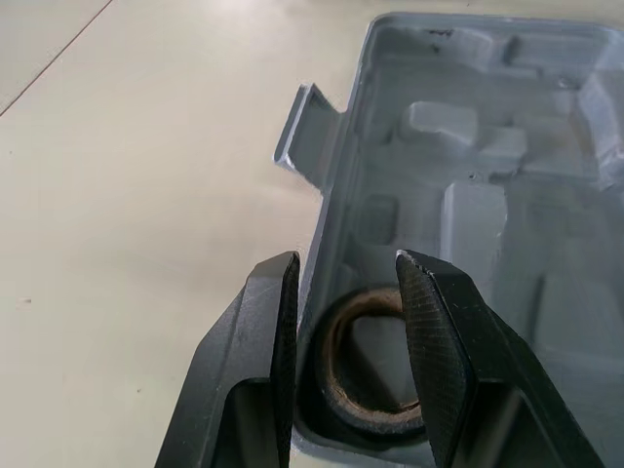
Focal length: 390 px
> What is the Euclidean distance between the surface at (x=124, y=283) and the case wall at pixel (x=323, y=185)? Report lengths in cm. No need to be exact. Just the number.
8
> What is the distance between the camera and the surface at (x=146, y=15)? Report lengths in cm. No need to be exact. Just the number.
25
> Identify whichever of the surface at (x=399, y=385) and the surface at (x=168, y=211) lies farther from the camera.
surface at (x=168, y=211)
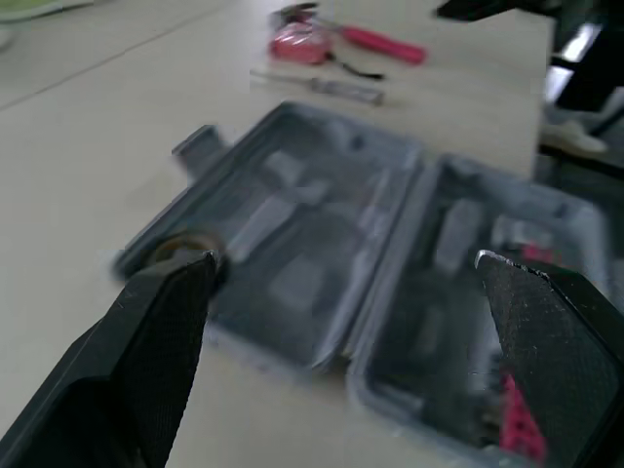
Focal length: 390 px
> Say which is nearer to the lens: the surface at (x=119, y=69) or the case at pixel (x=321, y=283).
case at pixel (x=321, y=283)
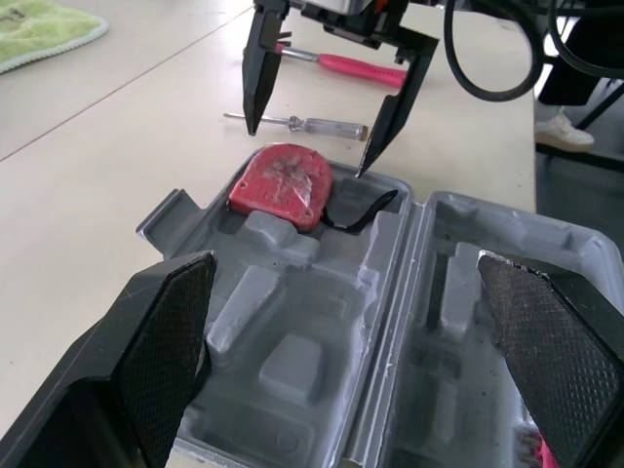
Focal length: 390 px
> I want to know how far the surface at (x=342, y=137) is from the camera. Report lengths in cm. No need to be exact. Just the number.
34
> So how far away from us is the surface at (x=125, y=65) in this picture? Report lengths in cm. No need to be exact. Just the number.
41
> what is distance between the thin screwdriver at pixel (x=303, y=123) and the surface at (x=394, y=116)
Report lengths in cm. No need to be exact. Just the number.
14
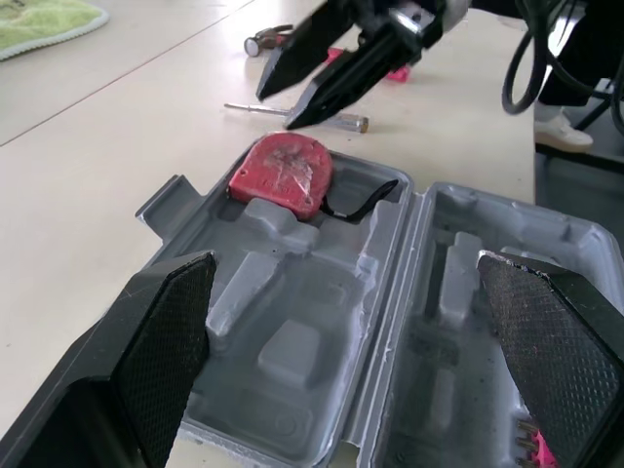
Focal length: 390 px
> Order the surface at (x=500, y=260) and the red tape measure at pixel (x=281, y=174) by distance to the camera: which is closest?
surface at (x=500, y=260)
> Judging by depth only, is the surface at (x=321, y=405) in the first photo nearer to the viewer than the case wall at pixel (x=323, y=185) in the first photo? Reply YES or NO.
YES
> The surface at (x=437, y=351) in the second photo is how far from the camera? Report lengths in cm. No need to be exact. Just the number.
19
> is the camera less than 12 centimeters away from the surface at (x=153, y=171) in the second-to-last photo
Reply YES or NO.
NO
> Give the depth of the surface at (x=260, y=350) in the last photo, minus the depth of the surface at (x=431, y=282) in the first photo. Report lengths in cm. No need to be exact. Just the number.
11
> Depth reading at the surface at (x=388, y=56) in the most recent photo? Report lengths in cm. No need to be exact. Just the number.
21
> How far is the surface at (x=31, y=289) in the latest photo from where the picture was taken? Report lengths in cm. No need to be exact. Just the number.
20
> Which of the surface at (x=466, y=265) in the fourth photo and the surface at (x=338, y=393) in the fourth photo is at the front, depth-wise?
surface at (x=338, y=393) in the fourth photo
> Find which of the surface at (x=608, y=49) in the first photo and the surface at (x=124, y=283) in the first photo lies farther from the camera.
surface at (x=608, y=49) in the first photo
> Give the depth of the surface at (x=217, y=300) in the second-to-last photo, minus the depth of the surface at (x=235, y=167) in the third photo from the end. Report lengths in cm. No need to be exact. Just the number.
-5
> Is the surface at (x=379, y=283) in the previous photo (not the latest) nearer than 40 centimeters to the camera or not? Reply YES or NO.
YES
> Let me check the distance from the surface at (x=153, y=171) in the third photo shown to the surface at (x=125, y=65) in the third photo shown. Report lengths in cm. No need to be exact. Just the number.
19
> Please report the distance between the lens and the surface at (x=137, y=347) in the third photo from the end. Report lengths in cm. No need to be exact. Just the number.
6
